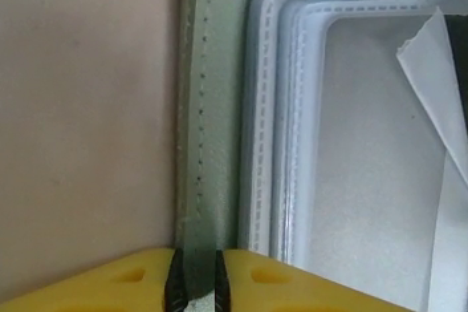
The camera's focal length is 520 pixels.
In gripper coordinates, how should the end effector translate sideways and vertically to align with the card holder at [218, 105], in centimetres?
The gripper should go 0.3 cm right and 3.1 cm up.
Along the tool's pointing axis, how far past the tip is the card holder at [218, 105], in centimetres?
Looks like 0.6 cm.
